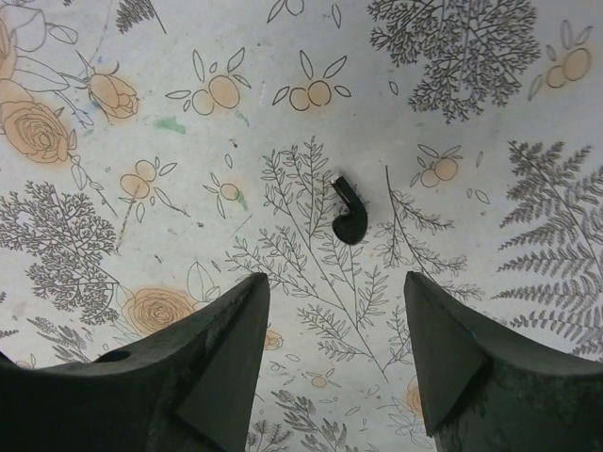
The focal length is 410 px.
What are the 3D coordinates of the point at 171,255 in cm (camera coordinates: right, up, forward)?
(-6.3, -1.5, 20.5)

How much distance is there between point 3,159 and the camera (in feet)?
0.611

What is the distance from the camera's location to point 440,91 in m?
0.152

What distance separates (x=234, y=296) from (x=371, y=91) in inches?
3.65

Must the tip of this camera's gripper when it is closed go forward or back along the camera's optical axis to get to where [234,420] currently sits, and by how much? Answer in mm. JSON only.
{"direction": "back", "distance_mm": 46}

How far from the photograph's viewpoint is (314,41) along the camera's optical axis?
5.83 inches

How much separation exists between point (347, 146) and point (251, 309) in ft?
0.263

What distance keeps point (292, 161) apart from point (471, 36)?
0.271 feet

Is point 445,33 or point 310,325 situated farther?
point 310,325

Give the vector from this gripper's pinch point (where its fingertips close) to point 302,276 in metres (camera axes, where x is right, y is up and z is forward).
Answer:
(-0.012, -0.005, 0.055)

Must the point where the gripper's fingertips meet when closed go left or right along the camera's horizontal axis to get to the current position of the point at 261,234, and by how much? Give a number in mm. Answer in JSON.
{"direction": "left", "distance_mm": 31}

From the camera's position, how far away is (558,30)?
13.6cm

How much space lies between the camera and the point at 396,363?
0.231m

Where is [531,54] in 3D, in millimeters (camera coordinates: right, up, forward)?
(84, 63, 141)

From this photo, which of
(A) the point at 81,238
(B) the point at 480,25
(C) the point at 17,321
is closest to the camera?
(B) the point at 480,25

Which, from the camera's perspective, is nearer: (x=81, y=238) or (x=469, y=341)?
(x=469, y=341)

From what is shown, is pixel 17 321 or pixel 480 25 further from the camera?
pixel 17 321

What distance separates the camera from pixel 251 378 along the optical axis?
121mm

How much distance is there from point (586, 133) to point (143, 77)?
0.176 metres

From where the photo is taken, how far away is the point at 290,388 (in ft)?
0.818

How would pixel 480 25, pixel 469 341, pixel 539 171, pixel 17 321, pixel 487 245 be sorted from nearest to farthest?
pixel 469 341 → pixel 480 25 → pixel 539 171 → pixel 487 245 → pixel 17 321

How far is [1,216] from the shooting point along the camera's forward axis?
202 millimetres

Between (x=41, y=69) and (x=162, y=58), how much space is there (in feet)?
0.156

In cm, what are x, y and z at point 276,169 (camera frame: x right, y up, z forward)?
(-1.0, 2.4, 17.6)

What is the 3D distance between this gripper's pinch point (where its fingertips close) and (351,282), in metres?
0.057

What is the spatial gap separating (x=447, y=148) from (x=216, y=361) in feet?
0.405

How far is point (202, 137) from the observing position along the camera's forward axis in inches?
6.77
